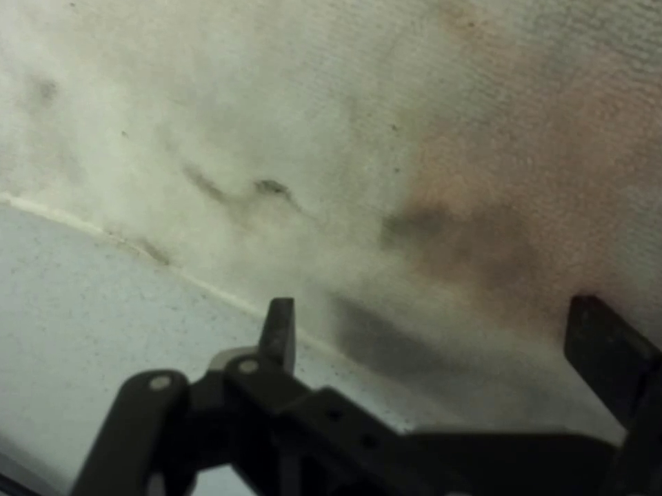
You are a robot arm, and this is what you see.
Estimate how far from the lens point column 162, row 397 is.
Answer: 4.1 in
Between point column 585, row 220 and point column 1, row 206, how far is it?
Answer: 9.6 in
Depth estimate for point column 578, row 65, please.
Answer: 4.9 in
